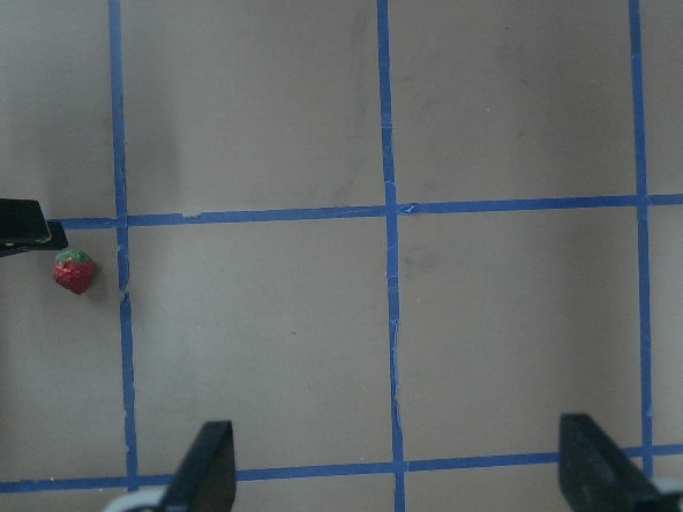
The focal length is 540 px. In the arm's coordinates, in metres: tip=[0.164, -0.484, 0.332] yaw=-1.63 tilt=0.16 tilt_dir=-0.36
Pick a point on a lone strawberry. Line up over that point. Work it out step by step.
Lone strawberry: pixel (75, 271)
Going straight down, the gripper lands at: (353, 317)
Gap right in the picture ≈ -0.236 m
Gap up in the picture ≈ 0.046 m
Picture right, in the arm's axes = (cos(yaw), sin(yaw)) = (cos(-1.63), sin(-1.63)) = (-0.059, -0.998)
Picture up, in the arm's axes = (-sin(yaw), cos(yaw)) = (0.998, -0.059)
Move = gap right · picture right + gap up · picture up = -0.236 · (-0.059, -0.998) + 0.046 · (0.998, -0.059) = (0.060, 0.233) m
Target = tip + move = (0.164, -0.484) + (0.060, 0.233) = (0.224, -0.251) m
Length of the move = √(0.060² + 0.233²) = 0.241 m
Lined up before the move (within 0.02 m)? 0.241 ≥ 0.02, so no
